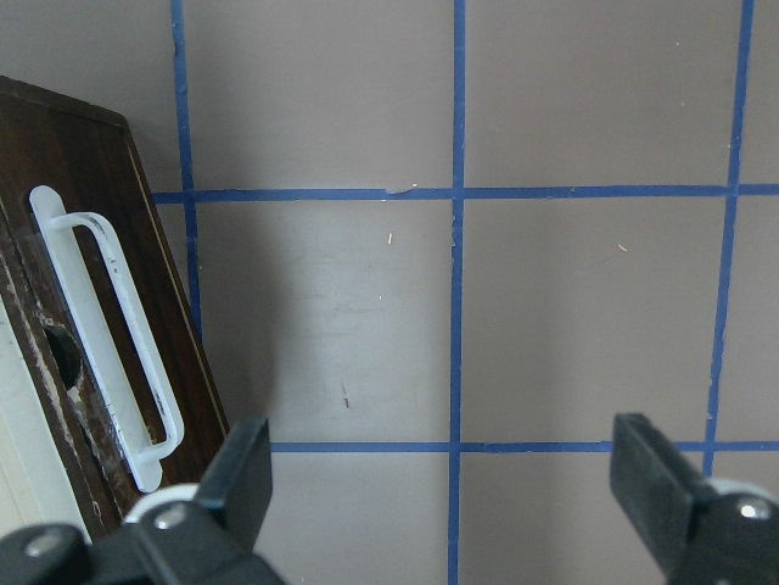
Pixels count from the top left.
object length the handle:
16.2 cm
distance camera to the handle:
36.5 cm
